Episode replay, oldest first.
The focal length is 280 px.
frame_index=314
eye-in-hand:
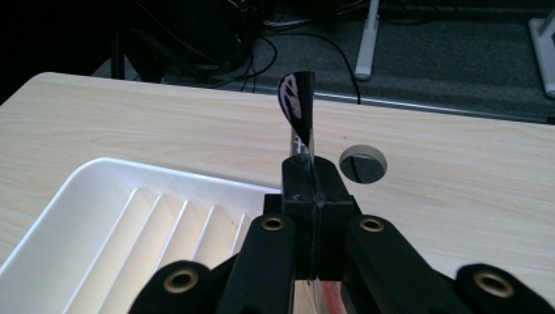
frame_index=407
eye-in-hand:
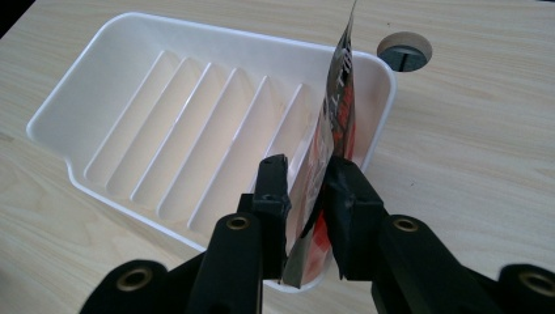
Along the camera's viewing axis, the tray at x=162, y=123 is 22.7 centimetres out.
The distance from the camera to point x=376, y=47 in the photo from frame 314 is 136.3 centimetres.
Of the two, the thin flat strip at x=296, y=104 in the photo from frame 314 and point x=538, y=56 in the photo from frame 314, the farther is point x=538, y=56 in the photo from frame 314.
